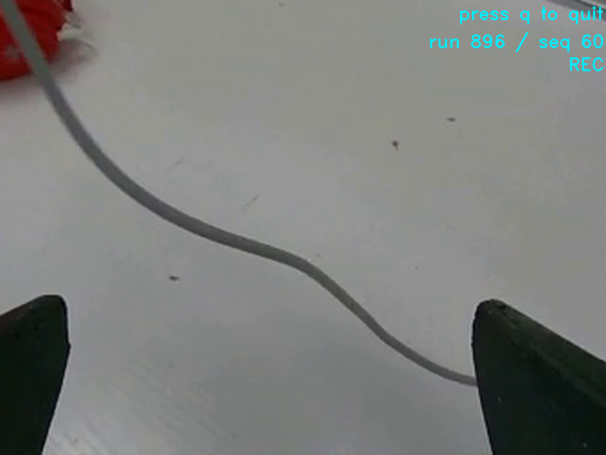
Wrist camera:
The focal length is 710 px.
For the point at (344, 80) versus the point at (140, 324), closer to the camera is the point at (140, 324).
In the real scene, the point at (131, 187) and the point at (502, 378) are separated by 0.365 m, point to point.
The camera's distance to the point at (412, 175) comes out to 0.467 m.
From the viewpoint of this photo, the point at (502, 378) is 0.129 m away.
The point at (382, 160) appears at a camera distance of 0.475 m.
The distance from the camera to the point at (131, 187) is 0.458 m.
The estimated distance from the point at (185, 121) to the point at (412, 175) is 0.167 m.
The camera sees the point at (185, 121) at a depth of 0.508 m.
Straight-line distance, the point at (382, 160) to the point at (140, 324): 0.191 m.
